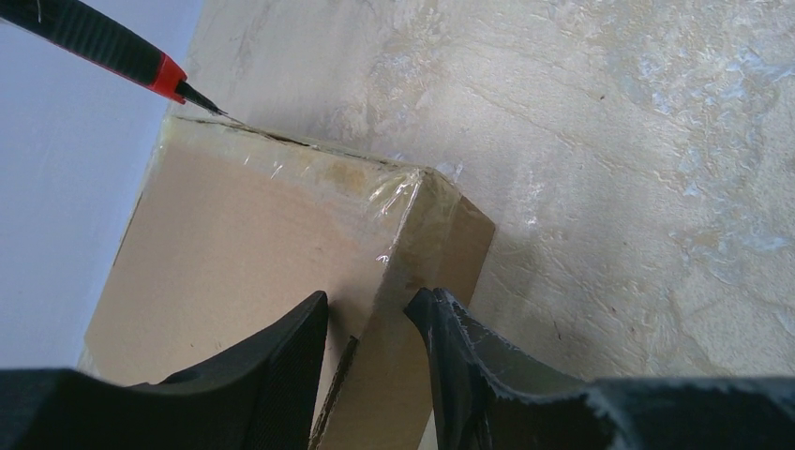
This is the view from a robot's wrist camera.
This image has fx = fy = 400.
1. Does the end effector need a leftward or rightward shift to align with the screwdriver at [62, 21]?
left
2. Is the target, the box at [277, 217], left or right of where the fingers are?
left
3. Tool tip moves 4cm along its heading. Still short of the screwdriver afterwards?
yes
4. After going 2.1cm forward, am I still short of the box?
yes
